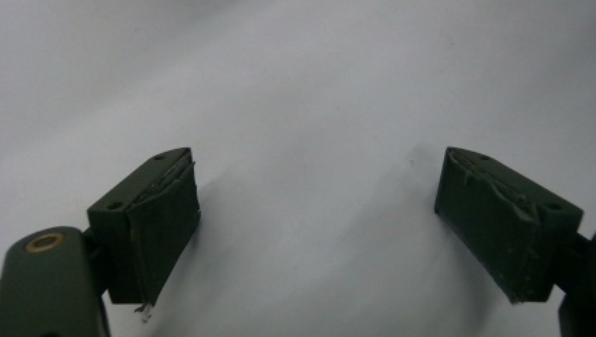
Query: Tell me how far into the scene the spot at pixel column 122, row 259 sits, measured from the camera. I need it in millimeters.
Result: 63 mm
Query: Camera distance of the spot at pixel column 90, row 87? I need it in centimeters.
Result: 12.7 cm
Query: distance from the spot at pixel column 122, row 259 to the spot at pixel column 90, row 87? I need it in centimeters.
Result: 9.8 cm
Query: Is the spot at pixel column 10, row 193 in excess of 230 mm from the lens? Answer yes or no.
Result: no
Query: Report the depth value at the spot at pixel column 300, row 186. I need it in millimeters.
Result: 107 mm
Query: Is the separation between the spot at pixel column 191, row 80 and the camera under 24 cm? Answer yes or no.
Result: yes
